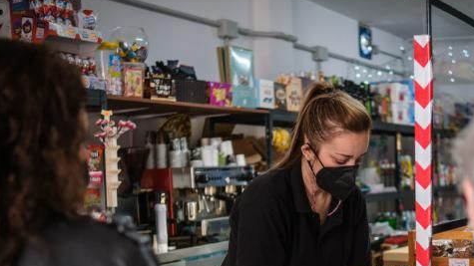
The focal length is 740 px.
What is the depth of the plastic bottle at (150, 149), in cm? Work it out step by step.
Opposite edges: (150, 131), (150, 168)
Physical span ≈ 26.1 cm
Span in the image = 168 − 131 = 37 px
Distance = focal length × physical span / span in the image = 740 × 26.1 / 37 = 522.0 cm
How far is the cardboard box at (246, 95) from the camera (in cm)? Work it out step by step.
Opposite edges: (231, 97), (257, 97)
Physical span ≈ 19.9 cm
Span in the image = 257 − 231 = 26 px
Distance = focal length × physical span / span in the image = 740 × 19.9 / 26 = 566.4 cm
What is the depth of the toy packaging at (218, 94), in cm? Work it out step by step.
Opposite edges: (220, 81), (220, 106)
Physical span ≈ 18.1 cm
Span in the image = 106 − 81 = 25 px
Distance = focal length × physical span / span in the image = 740 × 18.1 / 25 = 535.8 cm
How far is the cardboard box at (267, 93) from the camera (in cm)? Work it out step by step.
Opposite edges: (266, 79), (266, 108)
Physical span ≈ 23.5 cm
Span in the image = 108 − 79 = 29 px
Distance = focal length × physical span / span in the image = 740 × 23.5 / 29 = 599.7 cm
